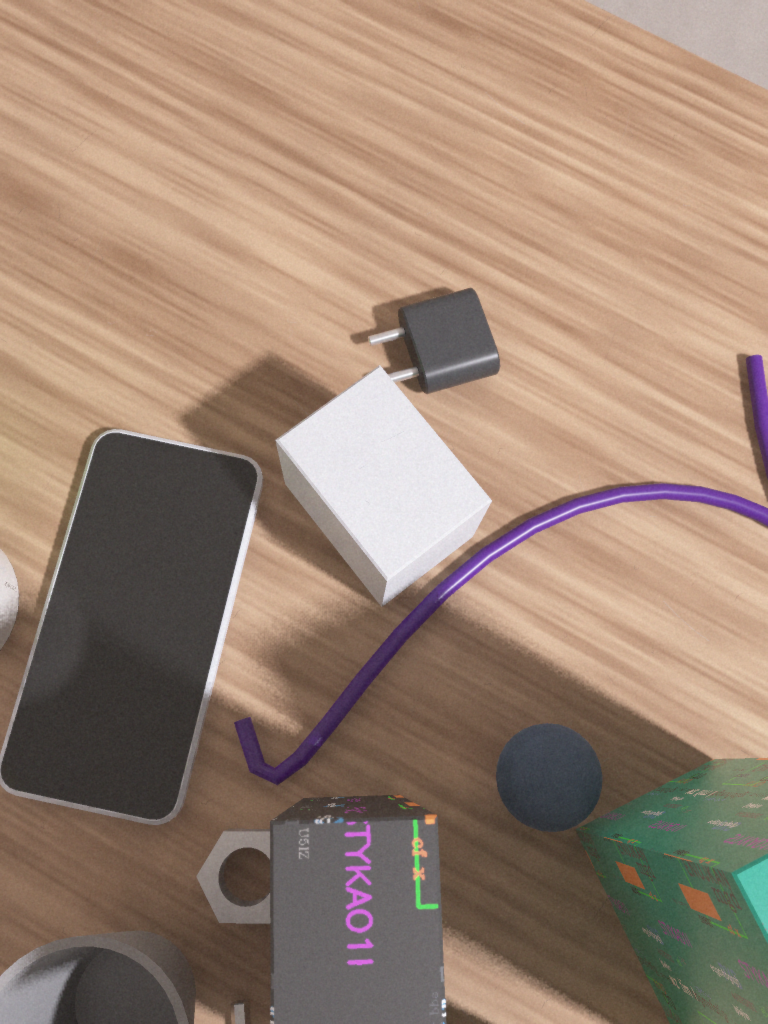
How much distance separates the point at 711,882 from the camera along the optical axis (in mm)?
253

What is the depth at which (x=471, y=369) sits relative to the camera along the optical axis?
1.399 ft

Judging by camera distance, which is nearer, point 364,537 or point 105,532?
point 364,537

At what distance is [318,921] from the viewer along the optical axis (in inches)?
8.67

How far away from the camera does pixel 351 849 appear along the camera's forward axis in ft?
0.735

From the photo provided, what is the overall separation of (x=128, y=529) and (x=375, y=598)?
0.105 m

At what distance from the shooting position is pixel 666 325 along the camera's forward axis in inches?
17.78

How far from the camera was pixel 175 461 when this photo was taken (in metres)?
0.420

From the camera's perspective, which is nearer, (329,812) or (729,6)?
(329,812)

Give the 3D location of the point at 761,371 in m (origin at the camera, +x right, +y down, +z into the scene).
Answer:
(0.165, -0.061, 0.441)

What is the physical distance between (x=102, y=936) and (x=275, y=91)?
1.209ft

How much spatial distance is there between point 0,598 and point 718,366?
1.039 ft

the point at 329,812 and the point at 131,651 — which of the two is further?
the point at 131,651

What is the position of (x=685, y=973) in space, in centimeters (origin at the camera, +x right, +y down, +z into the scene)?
(9.6, 14.7, 32.1)

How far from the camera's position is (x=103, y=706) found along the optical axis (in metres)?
0.395

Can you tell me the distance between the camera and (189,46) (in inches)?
18.85

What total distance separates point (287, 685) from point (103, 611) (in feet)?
0.260
